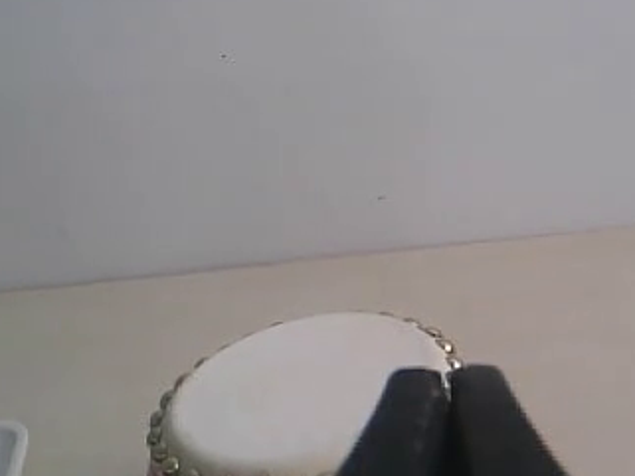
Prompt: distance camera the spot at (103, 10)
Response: Roughly 67.2 cm.

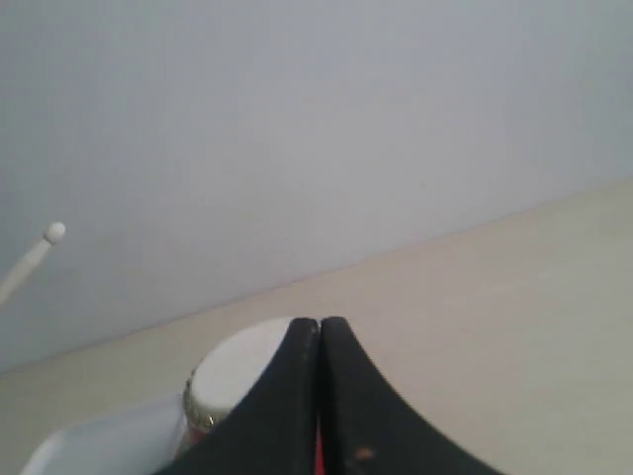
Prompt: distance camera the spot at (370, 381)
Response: Roughly 8.6 cm.

